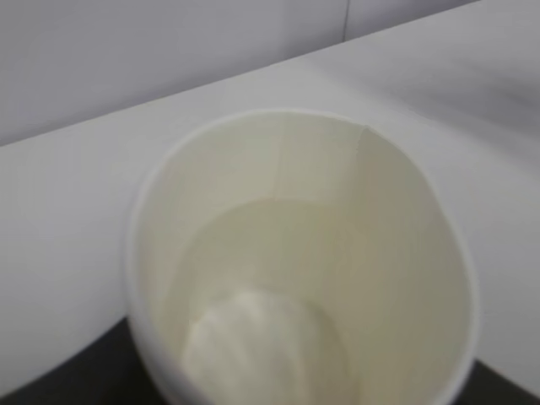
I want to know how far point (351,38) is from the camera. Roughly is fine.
Point (351,38) sits about 48 centimetres away.
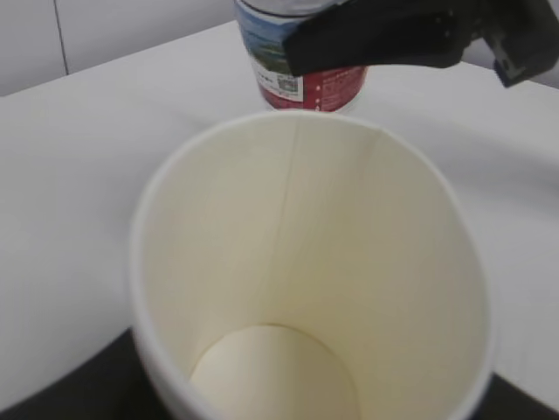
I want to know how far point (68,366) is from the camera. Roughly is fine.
Point (68,366) sits about 19 centimetres away.
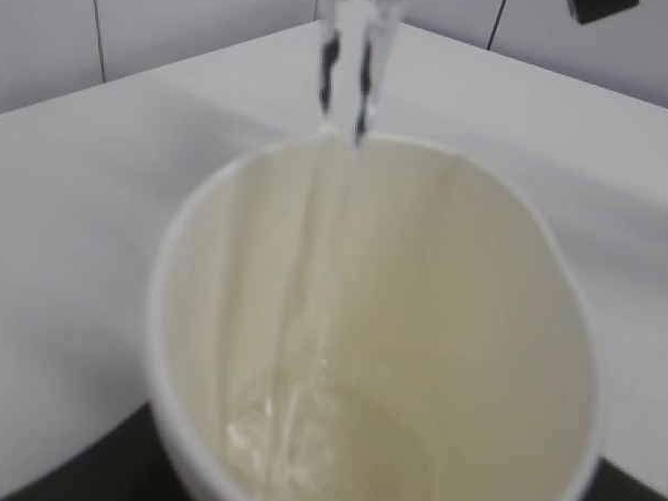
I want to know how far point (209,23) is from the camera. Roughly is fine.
Point (209,23) sits about 51 centimetres away.
